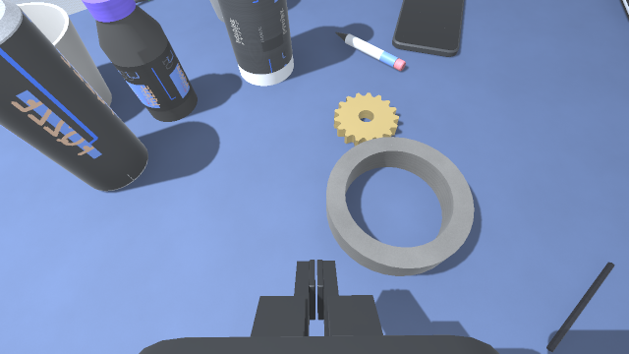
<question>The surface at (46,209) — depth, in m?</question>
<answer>0.244 m.</answer>
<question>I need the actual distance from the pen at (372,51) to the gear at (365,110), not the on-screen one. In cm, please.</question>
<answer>8.4 cm.</answer>
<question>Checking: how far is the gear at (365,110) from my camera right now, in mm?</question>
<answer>271 mm.</answer>
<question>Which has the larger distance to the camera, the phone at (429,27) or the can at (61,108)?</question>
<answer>The phone.</answer>
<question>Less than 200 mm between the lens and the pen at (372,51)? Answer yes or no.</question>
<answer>No.</answer>
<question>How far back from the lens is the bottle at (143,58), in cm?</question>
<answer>22.7 cm.</answer>
